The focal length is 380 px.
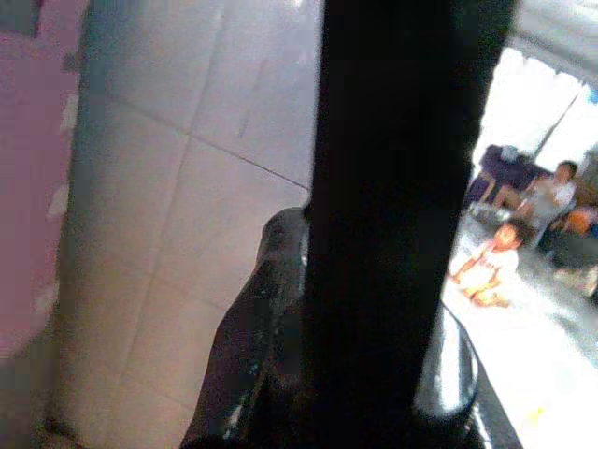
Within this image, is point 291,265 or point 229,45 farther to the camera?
point 229,45

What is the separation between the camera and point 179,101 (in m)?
0.472

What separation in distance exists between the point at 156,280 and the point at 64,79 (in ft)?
1.092

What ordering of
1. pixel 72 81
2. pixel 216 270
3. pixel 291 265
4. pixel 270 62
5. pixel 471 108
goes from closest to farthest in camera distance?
pixel 471 108 → pixel 291 265 → pixel 72 81 → pixel 270 62 → pixel 216 270

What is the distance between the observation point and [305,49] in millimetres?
420

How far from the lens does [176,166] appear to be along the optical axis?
50.7 cm

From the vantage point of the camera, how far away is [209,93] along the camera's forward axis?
0.461m

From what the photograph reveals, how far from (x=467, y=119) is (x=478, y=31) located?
0.036ft

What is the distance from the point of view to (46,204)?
0.380 metres

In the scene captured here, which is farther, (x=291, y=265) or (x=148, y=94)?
(x=148, y=94)

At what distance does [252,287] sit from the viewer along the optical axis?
0.238 ft

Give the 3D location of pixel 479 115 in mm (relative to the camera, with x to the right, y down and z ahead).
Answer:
(25, -15, 53)

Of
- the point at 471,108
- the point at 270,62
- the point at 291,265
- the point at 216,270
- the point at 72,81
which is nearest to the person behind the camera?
the point at 471,108

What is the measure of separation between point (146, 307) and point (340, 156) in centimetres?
63.5

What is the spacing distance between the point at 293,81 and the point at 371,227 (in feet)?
1.359

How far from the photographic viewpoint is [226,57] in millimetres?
441

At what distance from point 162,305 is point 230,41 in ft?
1.328

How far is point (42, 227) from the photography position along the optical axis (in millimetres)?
390

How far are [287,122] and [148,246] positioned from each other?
285 millimetres

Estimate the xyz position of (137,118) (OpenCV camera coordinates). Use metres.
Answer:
(-0.210, -0.136, 0.491)

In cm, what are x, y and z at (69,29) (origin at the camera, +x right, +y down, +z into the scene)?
(-19.4, -16.3, 32.0)

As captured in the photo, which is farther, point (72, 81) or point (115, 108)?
point (115, 108)

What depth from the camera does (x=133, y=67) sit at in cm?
46.5
